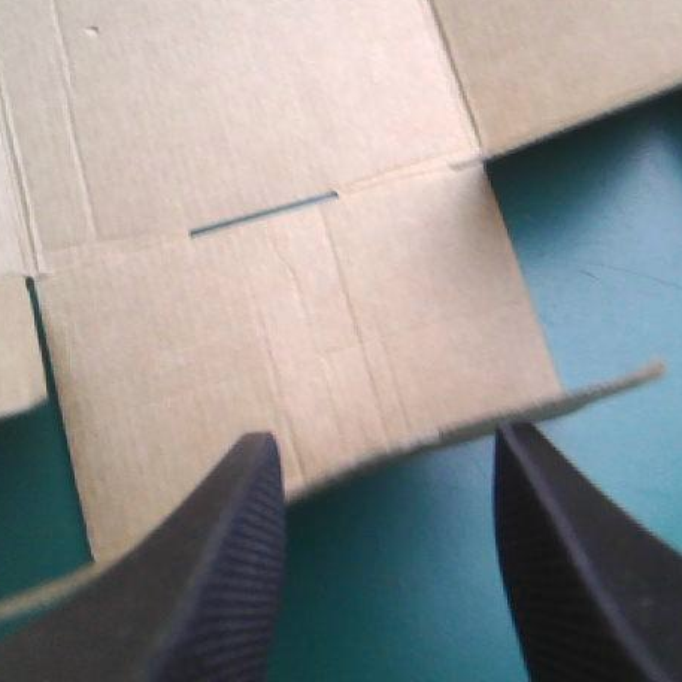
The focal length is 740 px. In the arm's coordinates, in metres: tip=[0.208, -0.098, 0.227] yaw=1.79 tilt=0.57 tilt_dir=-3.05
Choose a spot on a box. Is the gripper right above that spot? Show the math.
Box: pixel (251, 114)
Going straight down, the gripper lands at: (356, 460)
Gap right in the picture ≈ -0.038 m
Gap up in the picture ≈ 0.137 m
Picture right, in the arm's axes = (cos(yaw), sin(yaw)) = (cos(1.79), sin(1.79)) = (-0.217, 0.976)
Picture up, in the arm's axes = (-sin(yaw), cos(yaw)) = (-0.976, -0.217)
Move = gap right × picture right + gap up × picture up = -0.038 × (-0.217, 0.976) + 0.137 × (-0.976, -0.217) = (-0.125, -0.067) m
Target = tip + move = (0.208, -0.098) + (-0.125, -0.067) = (0.083, -0.165) m
Length of the move = √((-0.125)² + (-0.067)²) = 0.142 m
Lined up (within 0.02 m)? 0.142 ≥ 0.02, so no
